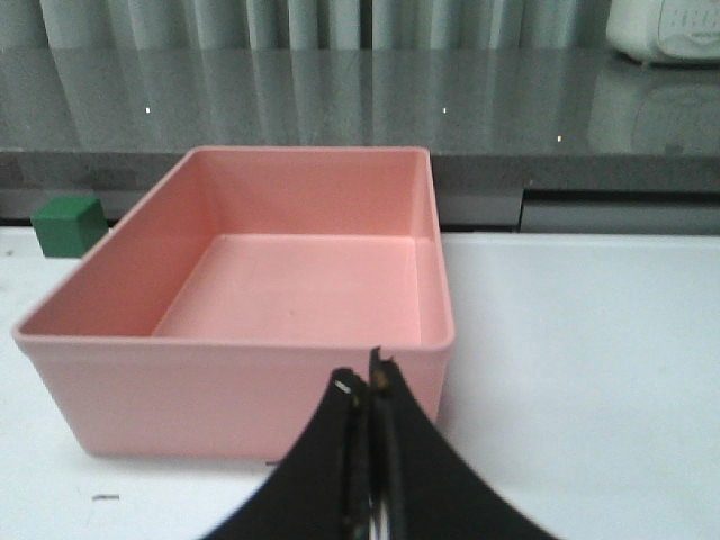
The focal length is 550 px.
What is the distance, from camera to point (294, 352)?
0.943ft

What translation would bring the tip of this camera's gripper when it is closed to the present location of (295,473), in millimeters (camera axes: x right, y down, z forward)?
(-11, -3, -41)

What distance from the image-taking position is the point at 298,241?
1.940 feet

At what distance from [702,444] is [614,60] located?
2.663 feet

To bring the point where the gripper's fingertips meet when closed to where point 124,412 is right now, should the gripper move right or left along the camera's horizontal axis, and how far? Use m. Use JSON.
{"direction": "left", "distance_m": 0.137}

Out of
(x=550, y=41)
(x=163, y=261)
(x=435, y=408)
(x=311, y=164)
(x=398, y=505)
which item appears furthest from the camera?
(x=550, y=41)

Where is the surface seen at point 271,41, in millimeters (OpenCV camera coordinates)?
(-174, -445, 1150)

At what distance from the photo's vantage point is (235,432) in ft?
1.073

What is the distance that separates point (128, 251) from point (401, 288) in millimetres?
234

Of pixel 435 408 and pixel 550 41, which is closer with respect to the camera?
pixel 435 408

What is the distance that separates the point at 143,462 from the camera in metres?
0.348

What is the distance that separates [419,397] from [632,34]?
0.853 m

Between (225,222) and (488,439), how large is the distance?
0.362 meters

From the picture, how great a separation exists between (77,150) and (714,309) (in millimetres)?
633

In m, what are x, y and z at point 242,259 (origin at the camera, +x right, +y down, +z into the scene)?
(-0.115, 0.002, 0.560)

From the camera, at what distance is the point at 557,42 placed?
3.616 ft

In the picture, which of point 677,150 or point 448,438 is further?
point 677,150

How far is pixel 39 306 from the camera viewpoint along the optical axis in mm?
322

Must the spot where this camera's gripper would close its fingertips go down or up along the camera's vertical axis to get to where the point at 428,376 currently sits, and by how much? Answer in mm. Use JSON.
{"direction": "down", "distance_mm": 31}

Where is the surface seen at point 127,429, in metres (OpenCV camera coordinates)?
(-0.136, 0.102, 0.332)

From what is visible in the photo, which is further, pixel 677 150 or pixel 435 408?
pixel 677 150

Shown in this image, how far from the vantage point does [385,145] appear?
1.935 ft

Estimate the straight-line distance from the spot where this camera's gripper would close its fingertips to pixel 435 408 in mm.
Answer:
206

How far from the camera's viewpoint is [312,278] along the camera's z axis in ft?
1.728

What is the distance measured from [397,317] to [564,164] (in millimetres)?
243

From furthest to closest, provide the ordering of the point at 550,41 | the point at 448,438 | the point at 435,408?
the point at 550,41 → the point at 448,438 → the point at 435,408

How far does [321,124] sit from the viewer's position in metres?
0.667
